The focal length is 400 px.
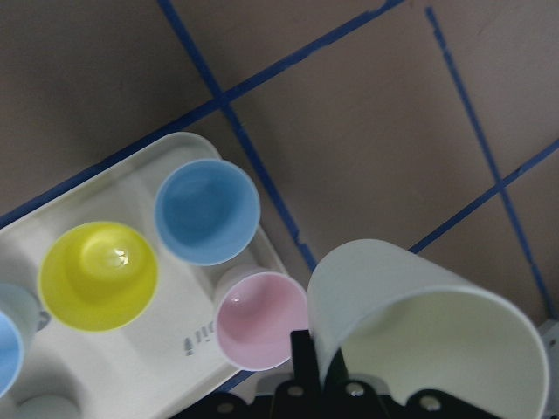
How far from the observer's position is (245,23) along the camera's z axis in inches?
14.82

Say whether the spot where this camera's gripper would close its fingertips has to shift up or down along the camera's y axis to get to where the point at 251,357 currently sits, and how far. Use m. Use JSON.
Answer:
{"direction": "down", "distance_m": 0.059}

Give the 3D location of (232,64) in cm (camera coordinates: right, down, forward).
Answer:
(-4.6, -13.7, 37.6)

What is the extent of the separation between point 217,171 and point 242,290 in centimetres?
12.5

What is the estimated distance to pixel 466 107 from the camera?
0.46m

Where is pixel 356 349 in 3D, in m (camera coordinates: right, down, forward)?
(0.036, 0.066, 0.193)

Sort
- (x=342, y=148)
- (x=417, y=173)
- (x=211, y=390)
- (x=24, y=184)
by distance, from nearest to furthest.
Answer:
(x=24, y=184) < (x=211, y=390) < (x=342, y=148) < (x=417, y=173)

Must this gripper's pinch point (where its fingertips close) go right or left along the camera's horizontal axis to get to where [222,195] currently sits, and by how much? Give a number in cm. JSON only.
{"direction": "left", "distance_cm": 6.6}

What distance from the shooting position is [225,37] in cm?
37.2

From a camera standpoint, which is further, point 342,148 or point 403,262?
point 342,148

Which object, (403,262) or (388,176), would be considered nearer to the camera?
(403,262)

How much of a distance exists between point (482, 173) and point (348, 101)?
18.6 cm

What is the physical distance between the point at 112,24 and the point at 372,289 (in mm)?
329

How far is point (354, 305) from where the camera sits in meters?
0.13

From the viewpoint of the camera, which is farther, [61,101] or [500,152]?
[500,152]

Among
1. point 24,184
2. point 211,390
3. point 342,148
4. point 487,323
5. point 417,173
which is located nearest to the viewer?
point 487,323

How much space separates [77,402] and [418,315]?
318 mm

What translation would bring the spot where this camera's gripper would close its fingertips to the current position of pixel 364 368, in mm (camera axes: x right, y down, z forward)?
(25, 15, 25)

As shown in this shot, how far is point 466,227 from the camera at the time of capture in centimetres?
46.8

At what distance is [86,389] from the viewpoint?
1.165 feet

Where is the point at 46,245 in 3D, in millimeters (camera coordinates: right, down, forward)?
(-197, 29, 338)

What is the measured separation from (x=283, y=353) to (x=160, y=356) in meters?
0.13

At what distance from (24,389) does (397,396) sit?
0.33 m

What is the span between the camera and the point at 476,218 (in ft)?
1.54

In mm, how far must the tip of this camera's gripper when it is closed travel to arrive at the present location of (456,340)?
59

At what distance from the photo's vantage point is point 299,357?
13.6 cm

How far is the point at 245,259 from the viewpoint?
0.39 m
